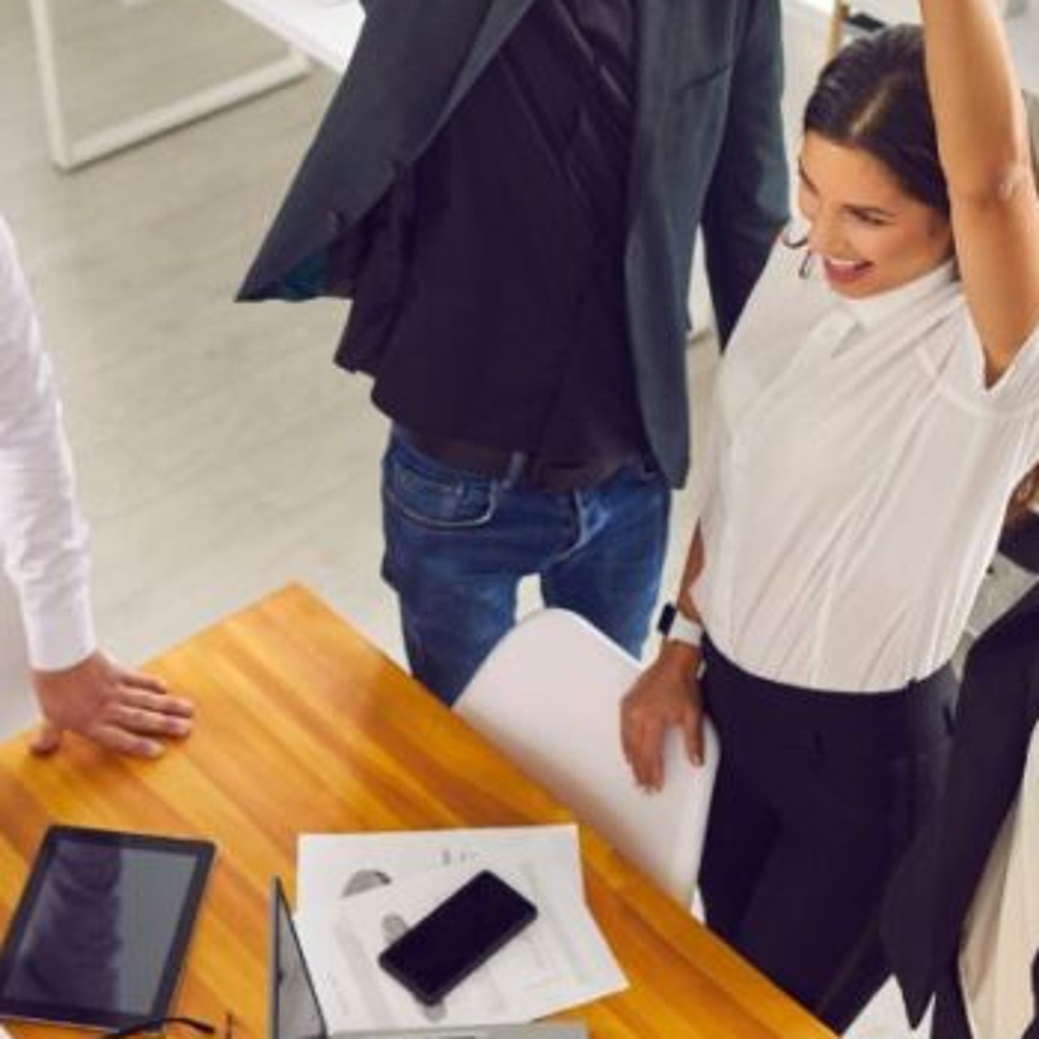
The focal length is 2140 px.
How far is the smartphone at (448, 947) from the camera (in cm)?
198.5
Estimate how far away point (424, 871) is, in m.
2.023
